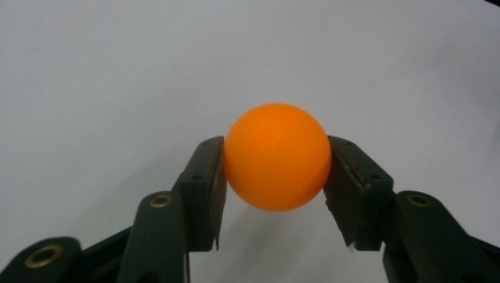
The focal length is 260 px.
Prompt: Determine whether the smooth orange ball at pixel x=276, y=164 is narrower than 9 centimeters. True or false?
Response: True

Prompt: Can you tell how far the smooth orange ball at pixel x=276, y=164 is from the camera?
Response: Around 7.1 centimeters

